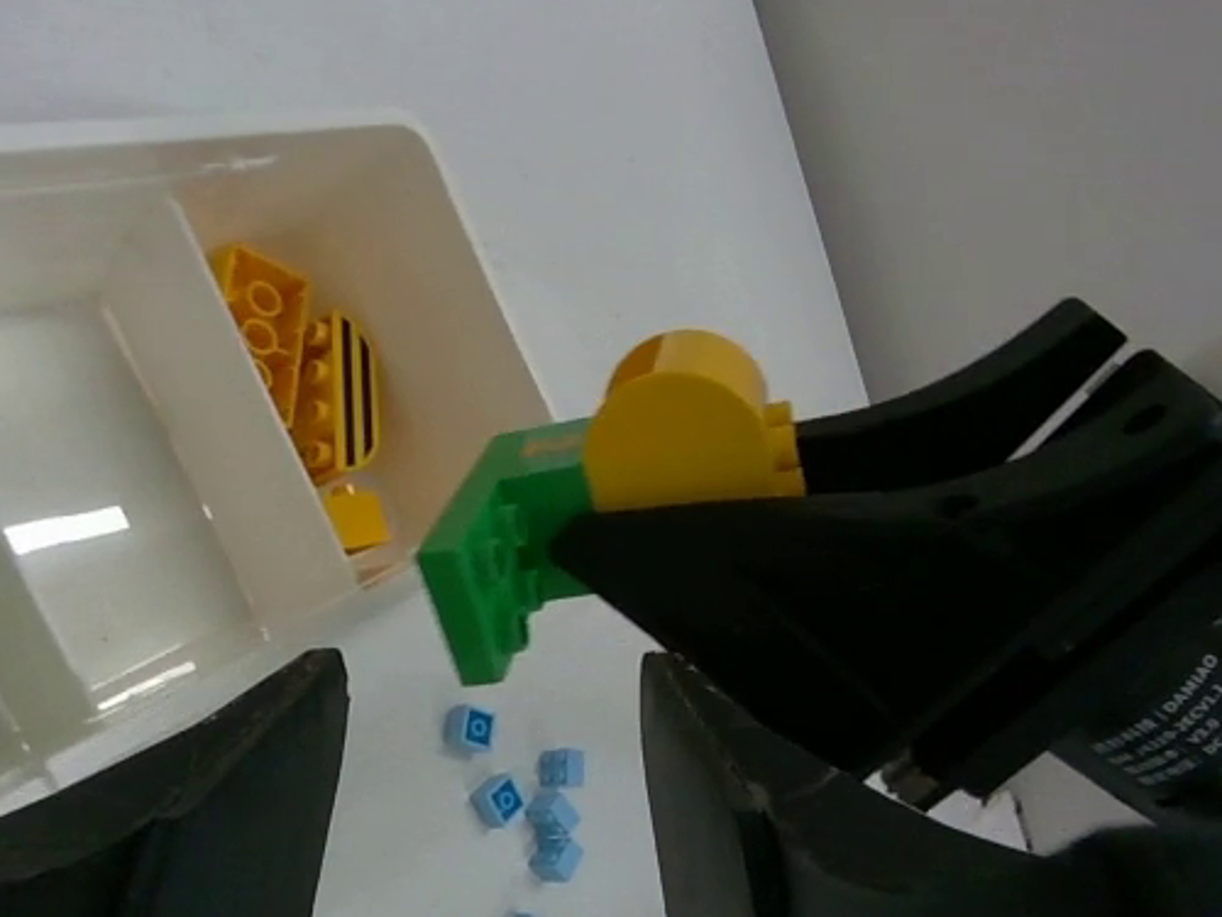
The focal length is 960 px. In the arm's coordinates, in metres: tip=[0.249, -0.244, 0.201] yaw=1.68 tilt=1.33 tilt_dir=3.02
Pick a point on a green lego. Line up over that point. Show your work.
Green lego: at (492, 578)
Spot straight below the gripper: (92, 794)
Error right in the image ~ 0.021 m
Error up in the image ~ 0.029 m
Image right, in the arm's axes = (cos(yaw), sin(yaw)) = (cos(1.68), sin(1.68)) = (-0.109, 0.994)
Image up, in the arm's axes = (-sin(yaw), cos(yaw)) = (-0.994, -0.109)
Move = error right * image right + error up * image up = 0.021 * (-0.109, 0.994) + 0.029 * (-0.994, -0.109) = (-0.031, 0.018) m
Target = tip + move = (0.249, -0.244) + (-0.031, 0.018) = (0.218, -0.226) m
Distance to move = sqrt((-0.031)**2 + 0.018**2) = 0.036 m
Lined up before the move (within 0.02 m)? 0.036 >= 0.02, so no
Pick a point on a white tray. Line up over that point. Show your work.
White tray: at (84, 531)
Spot straight below the gripper: (92, 794)
Error right in the image ~ -0.015 m
Error up in the image ~ 0.080 m
Image right, in the arm's axes = (cos(yaw), sin(yaw)) = (cos(1.68), sin(1.68)) = (-0.109, 0.994)
Image up, in the arm's axes = (-sin(yaw), cos(yaw)) = (-0.994, -0.109)
Move = error right * image right + error up * image up = -0.015 * (-0.109, 0.994) + 0.080 * (-0.994, -0.109) = (-0.078, -0.024) m
Target = tip + move = (0.249, -0.244) + (-0.078, -0.024) = (0.171, -0.268) m
Distance to move = sqrt((-0.078)**2 + (-0.024)**2) = 0.082 m
Lined up before the move (within 0.02 m)? 0.082 >= 0.02, so no
